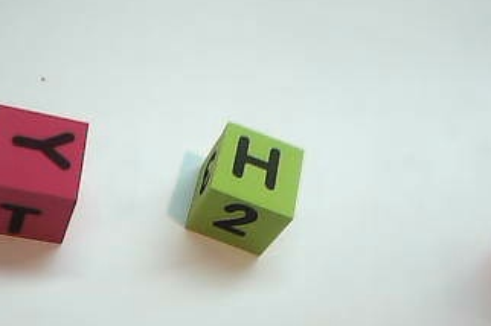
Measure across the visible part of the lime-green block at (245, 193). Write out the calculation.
True size ≈ 6.8 cm
Edges: (228, 242), (267, 136)
Apparent size = √((267 - 228)² + (242 - 136)²) = 113 px
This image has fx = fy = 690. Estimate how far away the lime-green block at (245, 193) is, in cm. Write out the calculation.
Depth = focal length × true size / apparent size = 690 × 6.8 / 113 = 41.5 cm
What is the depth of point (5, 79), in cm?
44.3
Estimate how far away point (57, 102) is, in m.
0.445
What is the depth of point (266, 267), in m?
0.420
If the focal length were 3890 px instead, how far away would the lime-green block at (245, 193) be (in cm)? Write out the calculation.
Depth = focal length × true size / apparent size = 3890 × 6.8 / 113 = 234.1 cm
